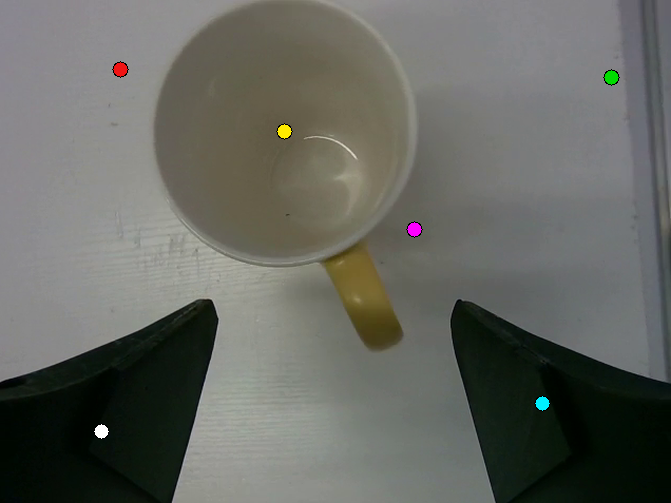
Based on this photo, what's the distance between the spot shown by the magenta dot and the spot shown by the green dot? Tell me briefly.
About 129 mm.
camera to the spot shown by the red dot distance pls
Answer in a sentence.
Its depth is about 226 mm.
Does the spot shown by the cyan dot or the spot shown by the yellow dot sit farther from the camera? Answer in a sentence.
The spot shown by the yellow dot is farther.
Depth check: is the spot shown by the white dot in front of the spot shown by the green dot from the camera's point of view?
Yes.
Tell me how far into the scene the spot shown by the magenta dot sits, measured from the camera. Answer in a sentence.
It's roughly 219 mm from the lens.
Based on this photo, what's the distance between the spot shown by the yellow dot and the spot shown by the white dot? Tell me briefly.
About 150 mm apart.
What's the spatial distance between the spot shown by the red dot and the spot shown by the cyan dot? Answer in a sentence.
My estimate is 252 mm.
